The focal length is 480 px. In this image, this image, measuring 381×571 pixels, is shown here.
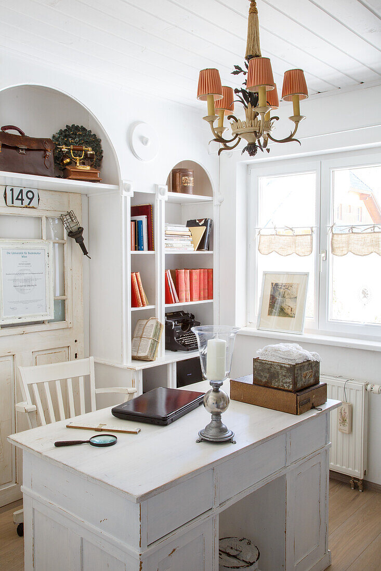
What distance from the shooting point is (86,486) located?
1588 millimetres

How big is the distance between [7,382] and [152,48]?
7.04 ft

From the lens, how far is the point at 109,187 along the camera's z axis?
3133 mm

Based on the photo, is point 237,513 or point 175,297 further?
point 175,297

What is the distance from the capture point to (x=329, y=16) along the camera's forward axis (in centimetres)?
220

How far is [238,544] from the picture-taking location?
7.20ft

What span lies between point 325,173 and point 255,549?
252cm

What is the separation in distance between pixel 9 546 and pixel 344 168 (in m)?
3.15

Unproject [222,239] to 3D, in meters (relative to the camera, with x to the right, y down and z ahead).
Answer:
(0.27, -0.38, 3.94)

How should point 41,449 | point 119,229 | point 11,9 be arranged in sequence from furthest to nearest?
point 119,229
point 11,9
point 41,449

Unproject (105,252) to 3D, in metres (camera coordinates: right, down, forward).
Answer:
(-0.59, -0.23, 3.31)

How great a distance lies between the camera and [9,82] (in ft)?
8.57

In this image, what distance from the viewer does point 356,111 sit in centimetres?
315

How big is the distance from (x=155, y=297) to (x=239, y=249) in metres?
0.87

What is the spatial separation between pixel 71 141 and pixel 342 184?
190cm

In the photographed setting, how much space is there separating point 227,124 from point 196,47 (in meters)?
1.35

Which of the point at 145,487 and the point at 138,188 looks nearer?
the point at 145,487

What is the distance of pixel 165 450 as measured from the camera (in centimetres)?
173

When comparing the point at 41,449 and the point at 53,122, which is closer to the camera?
the point at 41,449

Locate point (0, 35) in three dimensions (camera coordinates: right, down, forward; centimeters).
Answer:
(-95, -125, 237)

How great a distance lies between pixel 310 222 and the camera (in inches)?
142

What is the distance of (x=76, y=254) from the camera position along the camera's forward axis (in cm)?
335

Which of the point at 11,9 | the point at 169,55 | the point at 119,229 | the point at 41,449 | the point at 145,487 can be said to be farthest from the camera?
the point at 119,229
